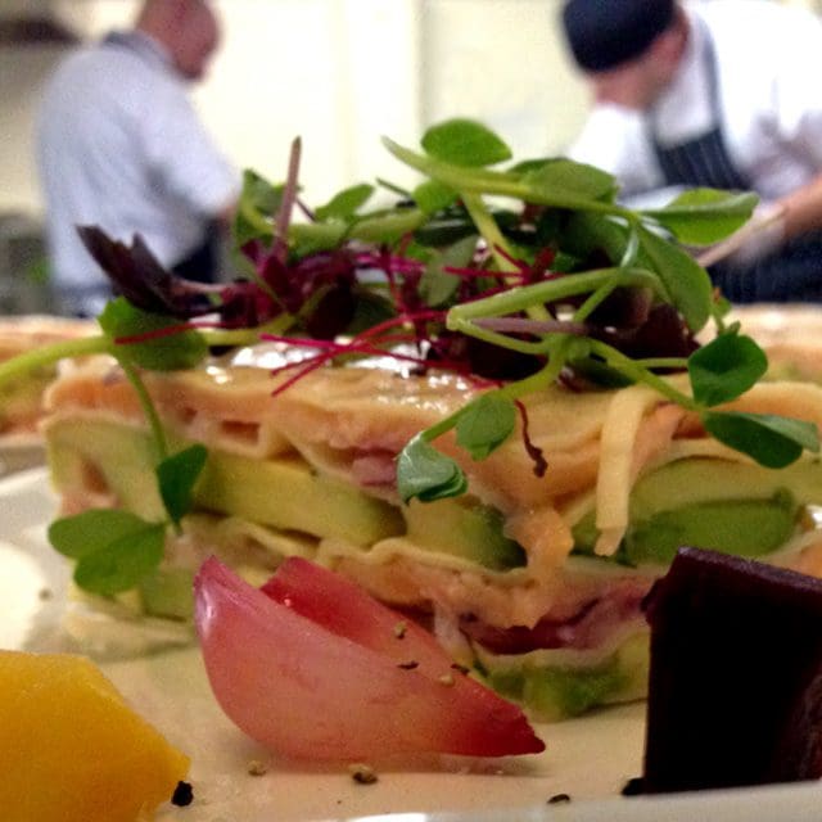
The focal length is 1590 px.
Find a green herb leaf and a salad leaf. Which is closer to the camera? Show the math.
Green herb leaf: pixel (763, 436), depth ≈ 18.1 cm
Salad leaf: pixel (705, 215), depth ≈ 20.7 cm
Compare the depths: 18.1 < 20.7
Closer to the camera: green herb leaf
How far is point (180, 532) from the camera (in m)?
0.21
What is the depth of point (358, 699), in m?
0.17
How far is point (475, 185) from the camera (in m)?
0.21
